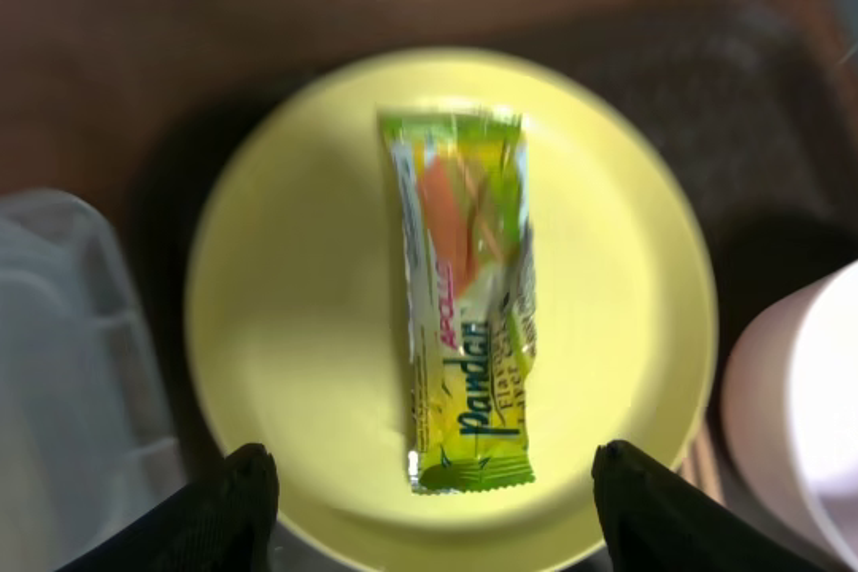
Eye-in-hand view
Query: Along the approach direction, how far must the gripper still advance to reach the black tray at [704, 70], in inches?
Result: Along the gripper's pointing direction, the black tray at [704, 70] lies ahead of the fingertips by 7.4 inches.
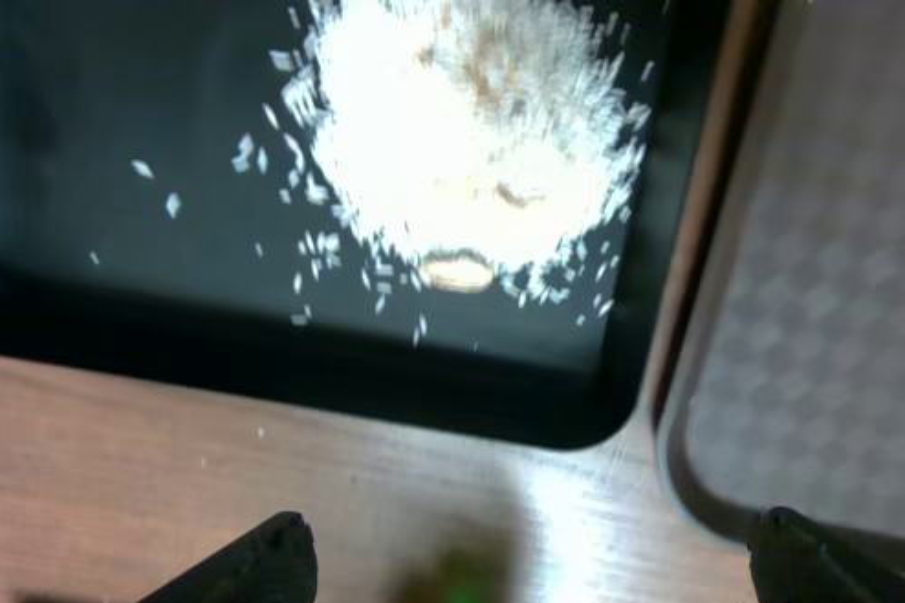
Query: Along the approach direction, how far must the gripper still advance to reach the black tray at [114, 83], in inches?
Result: Along the gripper's pointing direction, the black tray at [114, 83] lies ahead of the fingertips by 6.4 inches.
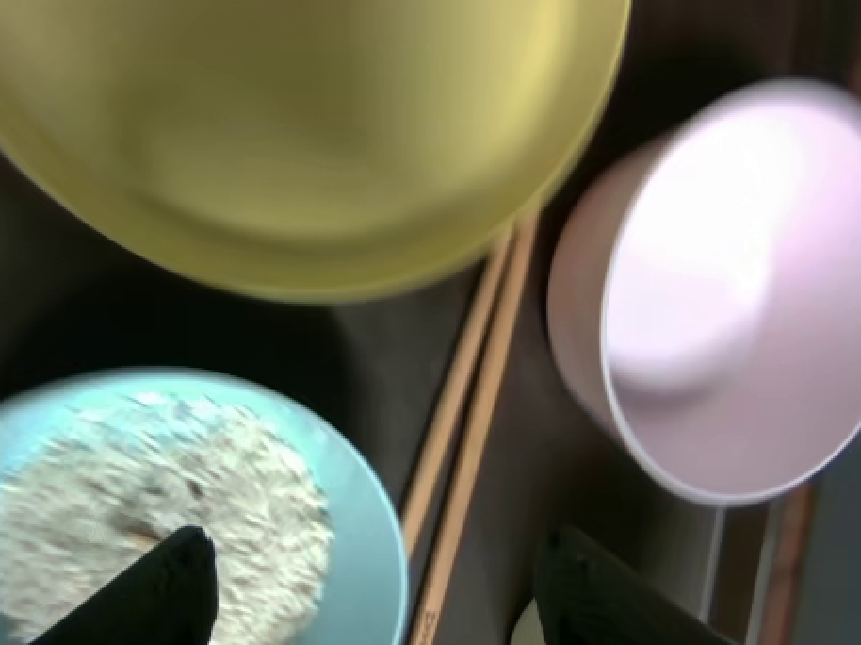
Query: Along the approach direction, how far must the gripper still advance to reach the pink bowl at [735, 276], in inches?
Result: Along the gripper's pointing direction, the pink bowl at [735, 276] lies ahead of the fingertips by 5.5 inches.
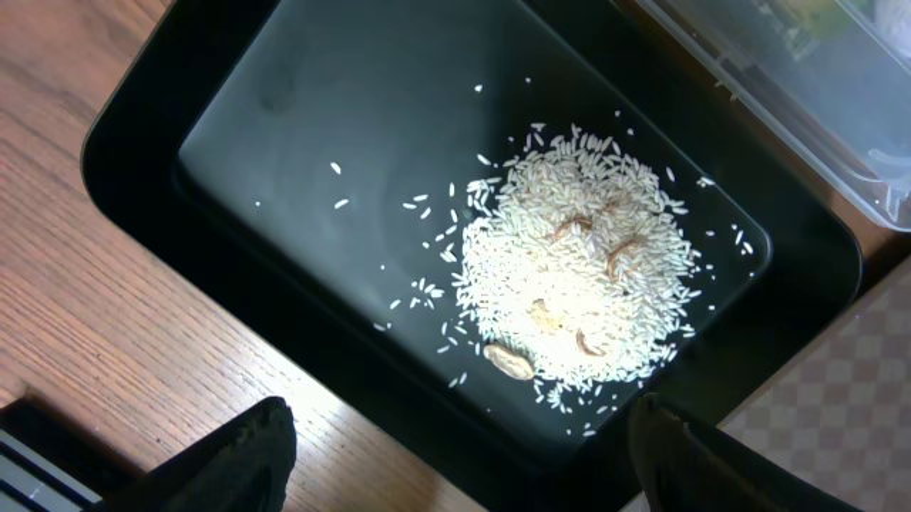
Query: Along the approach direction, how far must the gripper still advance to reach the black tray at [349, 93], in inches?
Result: Along the gripper's pointing direction, the black tray at [349, 93] lies ahead of the fingertips by 5.8 inches.
